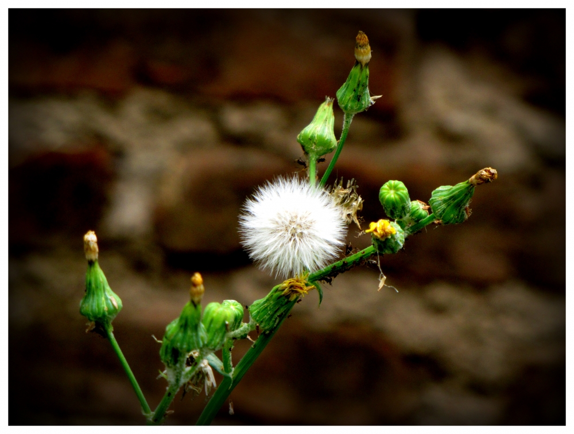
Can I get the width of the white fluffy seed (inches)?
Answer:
1.0 inches
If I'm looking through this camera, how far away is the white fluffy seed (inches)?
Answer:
5.7 inches
